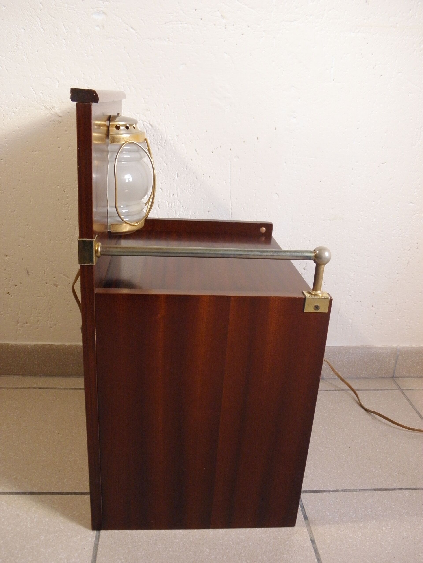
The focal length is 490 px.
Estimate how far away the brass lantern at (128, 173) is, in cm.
70.9
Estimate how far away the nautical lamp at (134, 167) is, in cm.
70.9
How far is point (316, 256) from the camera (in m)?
0.59
